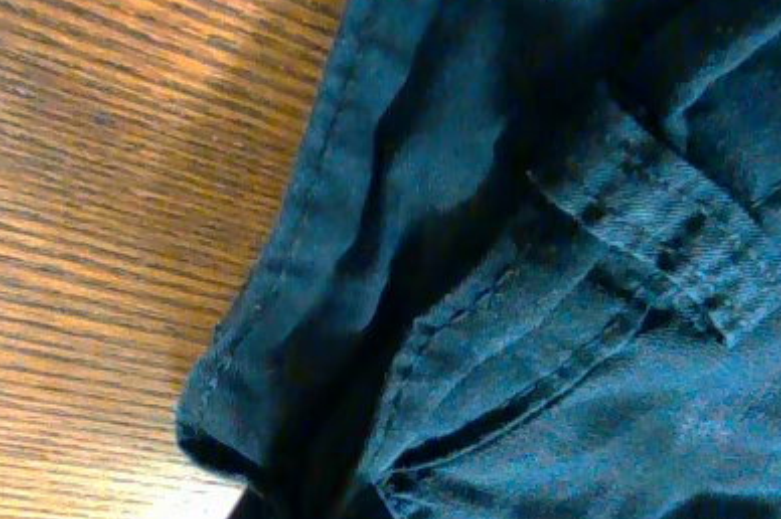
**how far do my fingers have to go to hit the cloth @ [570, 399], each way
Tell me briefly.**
That's 3.9 cm right, 1.3 cm up and 0.7 cm forward.

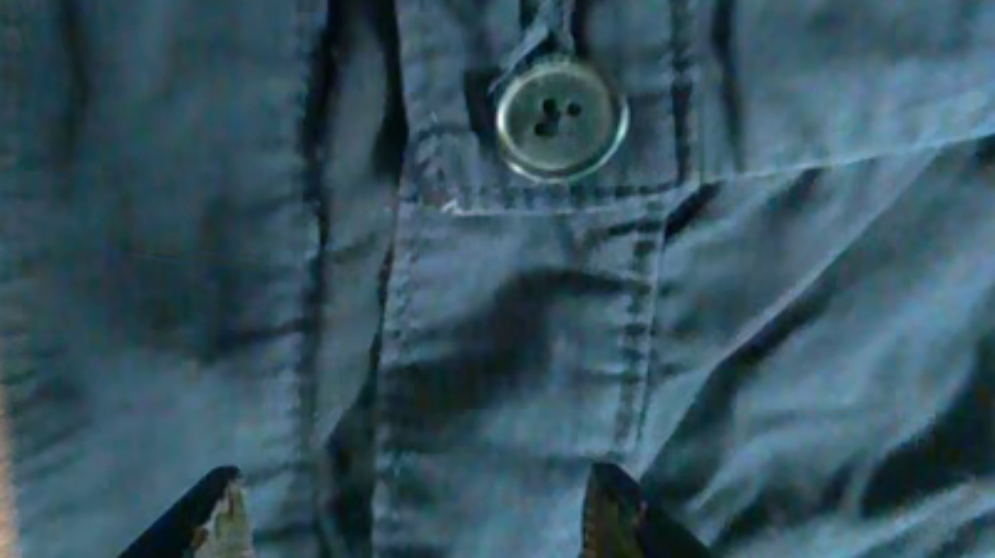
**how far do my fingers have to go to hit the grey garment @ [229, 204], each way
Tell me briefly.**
That's 2.4 cm left, 2.8 cm up and 2.6 cm forward.

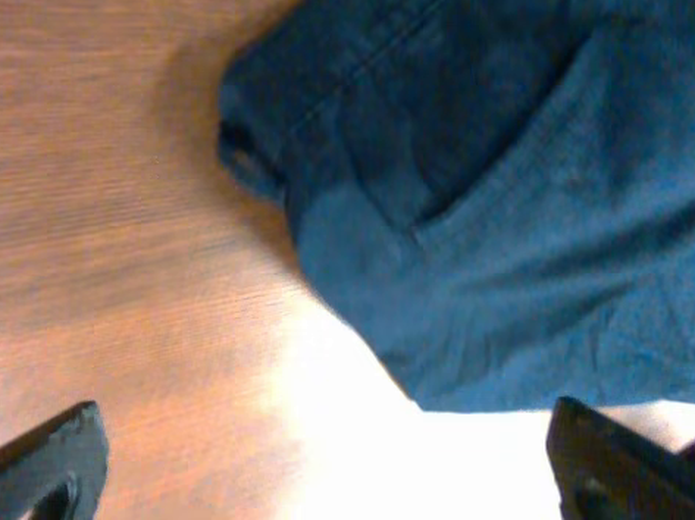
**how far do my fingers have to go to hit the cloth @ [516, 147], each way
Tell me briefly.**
That's 7.7 cm right, 2.6 cm up and 12.7 cm forward.

